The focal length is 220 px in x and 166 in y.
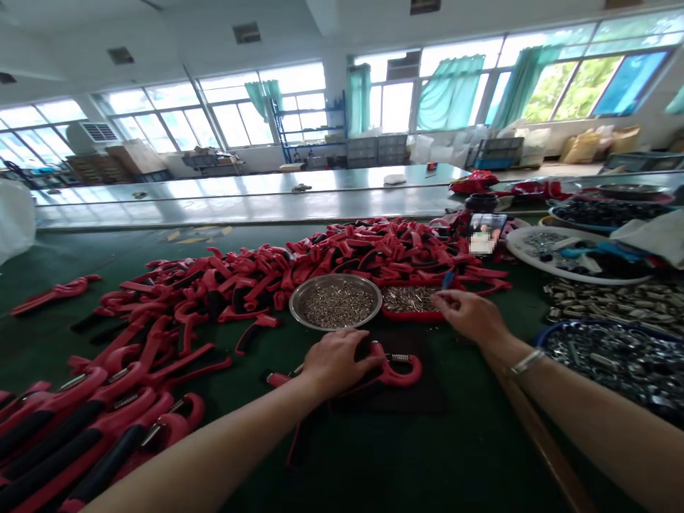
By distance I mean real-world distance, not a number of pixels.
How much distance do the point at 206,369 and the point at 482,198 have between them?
76.1 cm

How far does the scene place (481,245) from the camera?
0.60 metres

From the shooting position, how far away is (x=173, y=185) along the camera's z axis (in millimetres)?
5594

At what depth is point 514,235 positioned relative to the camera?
0.67 m

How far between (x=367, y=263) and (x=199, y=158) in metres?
7.29

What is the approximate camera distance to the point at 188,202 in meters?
6.53

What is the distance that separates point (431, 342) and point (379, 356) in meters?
0.12

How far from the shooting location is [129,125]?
16.652 feet

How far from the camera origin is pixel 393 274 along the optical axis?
519mm

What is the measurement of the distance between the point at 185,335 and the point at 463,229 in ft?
2.38

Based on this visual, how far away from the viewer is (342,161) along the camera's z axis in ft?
16.34

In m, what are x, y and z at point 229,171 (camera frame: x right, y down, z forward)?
(-2.959, -2.944, 5.770)

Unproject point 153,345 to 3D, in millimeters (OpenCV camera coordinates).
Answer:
(-338, 211, 380)

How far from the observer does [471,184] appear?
1.16 meters

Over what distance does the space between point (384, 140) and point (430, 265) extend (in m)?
4.94

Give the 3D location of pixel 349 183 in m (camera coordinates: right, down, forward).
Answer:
(0.198, -2.693, 6.218)

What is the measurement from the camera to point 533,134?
4.27 m
